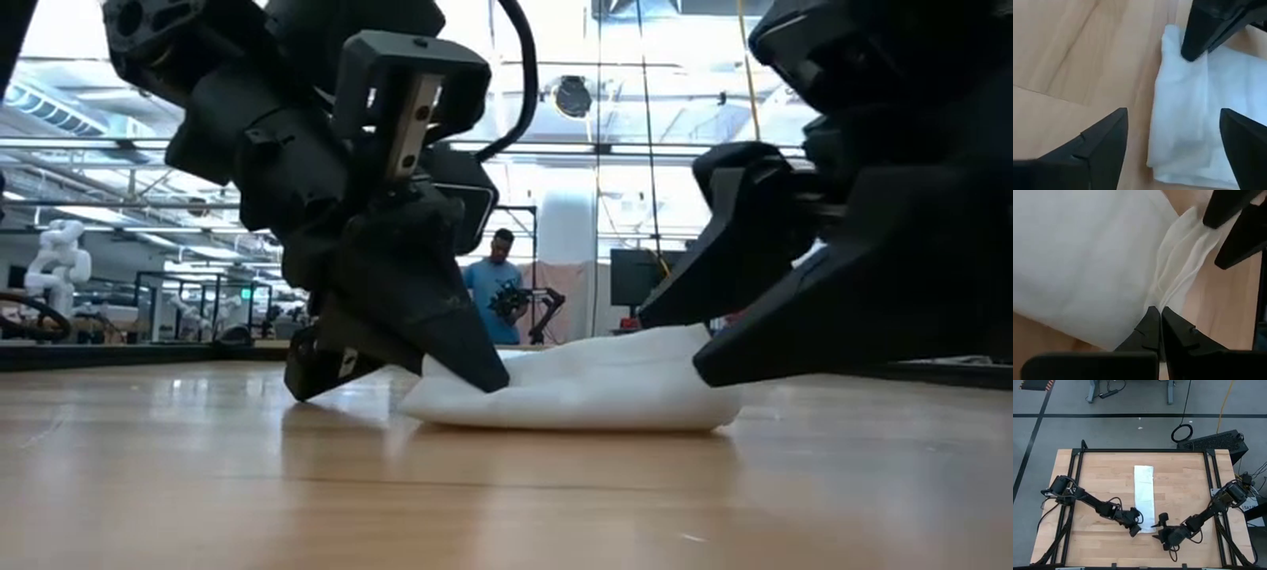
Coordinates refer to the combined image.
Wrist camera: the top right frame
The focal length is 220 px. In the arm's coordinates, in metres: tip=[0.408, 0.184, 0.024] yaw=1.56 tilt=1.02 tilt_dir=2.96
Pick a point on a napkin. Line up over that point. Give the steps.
Napkin: at (1194, 138)
Spot straight below the gripper: (1159, 135)
Gap right in the image ≈ 0.023 m
Gap up in the image ≈ 0.001 m
Image right, in the arm's axes = (cos(yaw), sin(yaw)) = (cos(1.56), sin(1.56)) = (0.011, 1.000)
Image up, in the arm's axes = (-sin(yaw), cos(yaw)) = (-1.000, 0.011)
Move = gap right * image right + gap up * image up = 0.023 * (0.011, 1.000) + 0.001 * (-1.000, 0.011) = (-0.001, 0.023) m
Goal = tip + move = (0.408, 0.184) + (-0.001, 0.023) = (0.407, 0.207) m
Distance to move = sqrt((-0.001)^2 + 0.023^2) = 0.023 m
Lined up before moving (within 0.02 m)? 0.023 >= 0.02, so no
